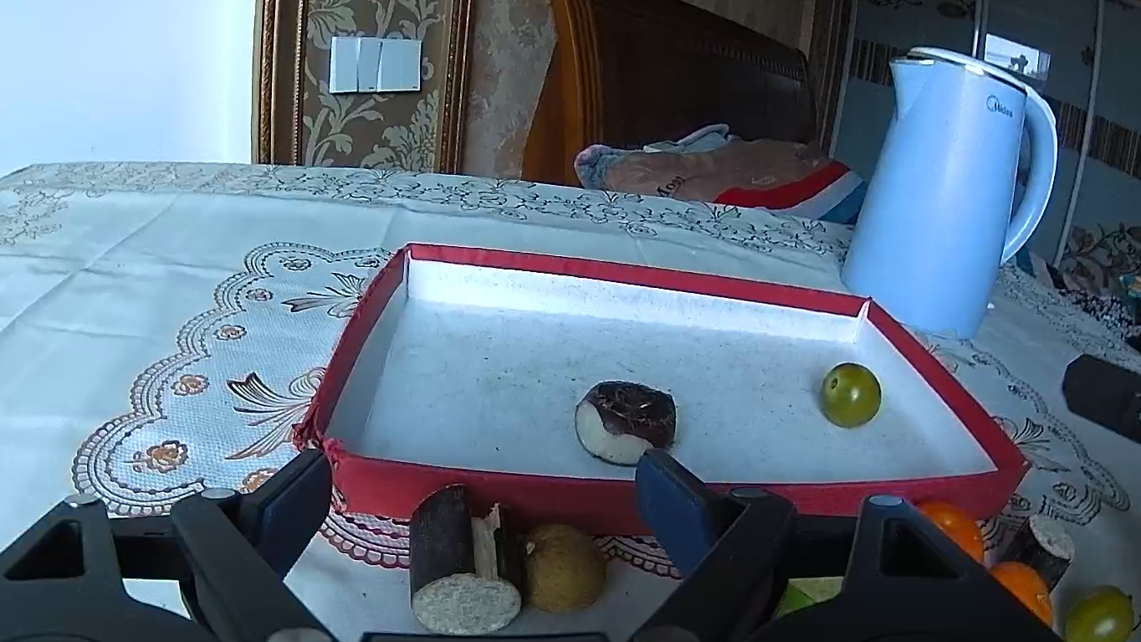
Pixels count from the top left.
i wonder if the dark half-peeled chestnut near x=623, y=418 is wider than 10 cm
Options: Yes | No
No
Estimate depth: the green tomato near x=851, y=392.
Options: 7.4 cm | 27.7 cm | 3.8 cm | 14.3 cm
27.7 cm
